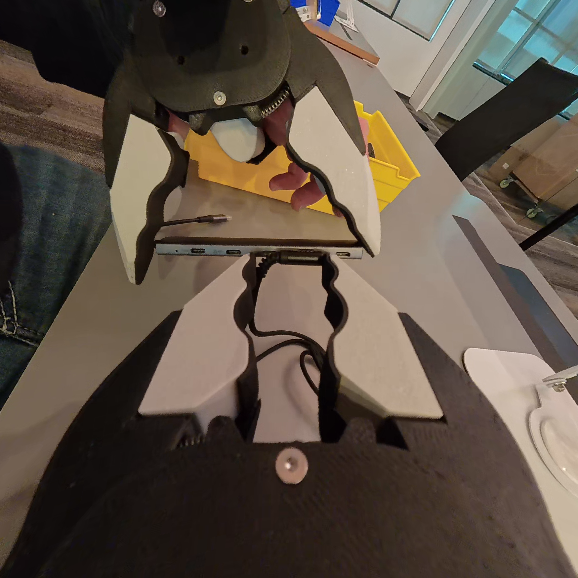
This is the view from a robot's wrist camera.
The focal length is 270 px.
From the camera's viewpoint, is point 34,34 closer in than point 354,359?
Nope

Point 258,419 — depth (mm)?
About 208 mm

distance from camera to point 434,46 (mm)?
About 3956 mm

Give me the range from the camera to point 115,105. I need it in mm.
About 132 mm

